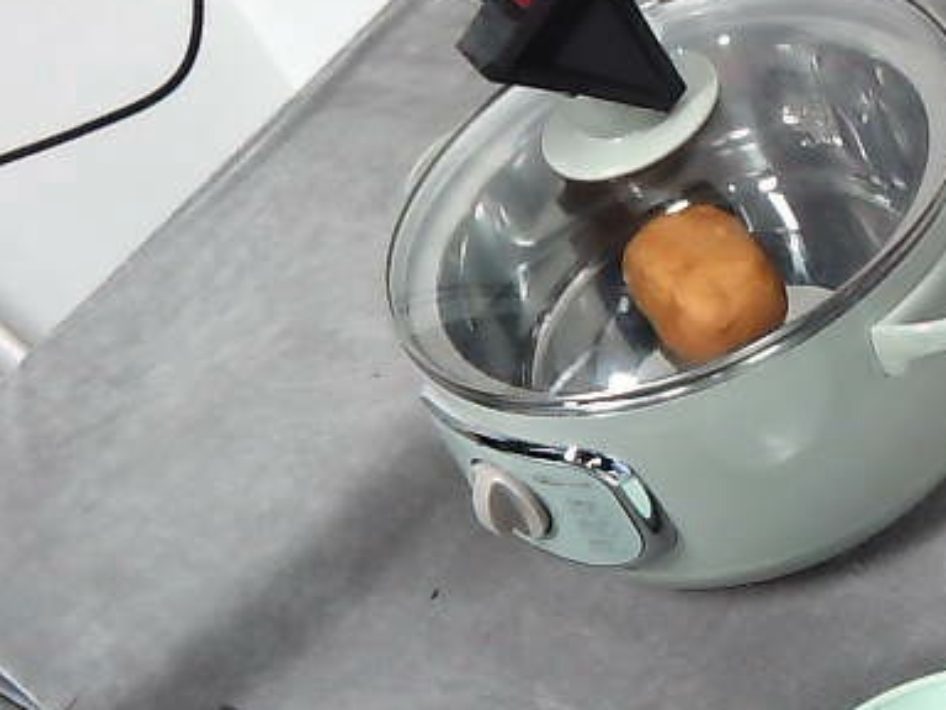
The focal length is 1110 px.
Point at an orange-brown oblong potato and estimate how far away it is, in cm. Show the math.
Location: (700, 279)
Opposite edges: (647, 317), (758, 244)
Apparent span = √((758 − 647)² + (317 − 244)²) = 133 px
Real span ≈ 5.6 cm
Depth = focal length × real span / apparent span = 1110 × 5.6 / 133 = 46.7 cm
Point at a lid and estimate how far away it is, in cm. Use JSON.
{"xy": [831, 139], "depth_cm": 49.3}
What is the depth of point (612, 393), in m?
0.374
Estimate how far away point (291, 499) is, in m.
0.622
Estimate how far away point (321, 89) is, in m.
0.923
